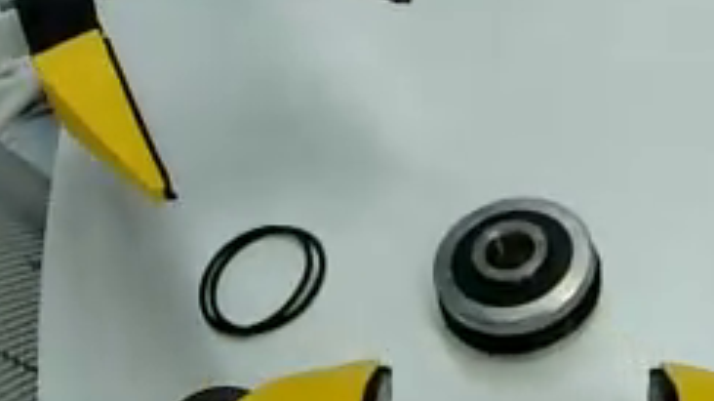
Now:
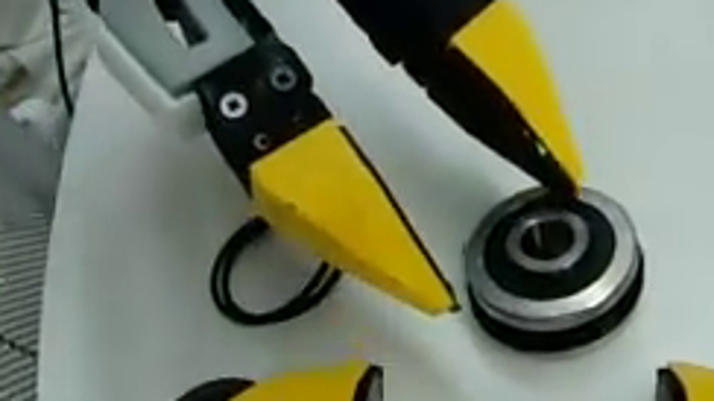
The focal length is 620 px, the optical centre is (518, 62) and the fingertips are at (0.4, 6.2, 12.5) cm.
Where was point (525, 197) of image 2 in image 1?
[488, 211]
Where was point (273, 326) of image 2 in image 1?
[259, 337]
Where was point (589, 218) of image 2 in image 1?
[548, 228]
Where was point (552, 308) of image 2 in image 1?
[517, 313]
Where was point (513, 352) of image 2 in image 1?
[483, 356]
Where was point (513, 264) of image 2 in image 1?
[478, 274]
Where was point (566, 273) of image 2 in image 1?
[528, 281]
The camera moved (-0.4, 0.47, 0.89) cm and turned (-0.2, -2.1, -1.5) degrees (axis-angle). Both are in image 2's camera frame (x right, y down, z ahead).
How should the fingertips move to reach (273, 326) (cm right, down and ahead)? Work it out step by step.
In image 1: (259, 337)
Lens distortion: too large to triangulate
Estimated depth ≈ 15.1 cm
Right of the camera ≈ -6.8 cm
Down from the camera ≈ 7.3 cm
Offset = (right, down, depth) − fingertips = (-6.8, 7.3, 15.1) − (0.4, 6.2, 12.5) = (-7.2, 1.1, 2.6) cm
Would closing now pinch that exact spot? no
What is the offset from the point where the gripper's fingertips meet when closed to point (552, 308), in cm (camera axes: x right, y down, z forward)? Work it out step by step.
In image 1: (517, 313)
Lens distortion: large, but it mostly cancels out here
With the camera's turn undone = (517, 313) rotated by (0.2, 2.1, 1.5) degrees = (533, 311)
Shift in x = 533 − 552 = -19 px
Pixels from centre = 533 − 518 = 15 px
Depth = (focal length × move right − pixels from centre × move ahead) / shift = (620 × (-0.4) − 15 × 0.89) / (-19) = (-248 − 13.35) / (-19) = -261.35 / (-19) = 13.8 cm
Right of the camera ≈ 0.8 cm
Down from the camera ≈ 5.8 cm
Offset = (right, down, depth) − fingertips = (0.8, 5.8, 13.8) − (0.4, 6.2, 12.5) = (0.4, -0.4, 1.3) cm
Would closing now pinch that exact spot? maybe
